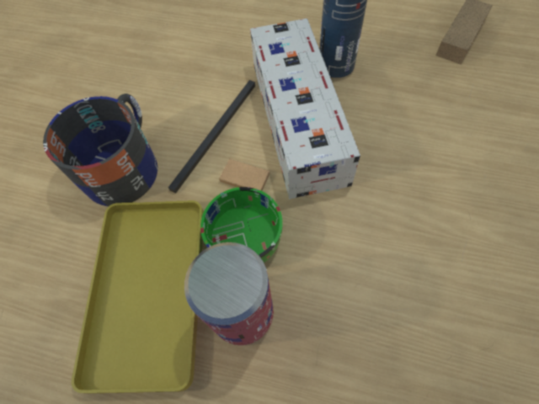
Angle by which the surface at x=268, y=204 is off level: 84°
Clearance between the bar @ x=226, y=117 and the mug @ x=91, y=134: 24 mm
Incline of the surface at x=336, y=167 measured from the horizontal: 90°
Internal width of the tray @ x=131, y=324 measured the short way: 109 mm
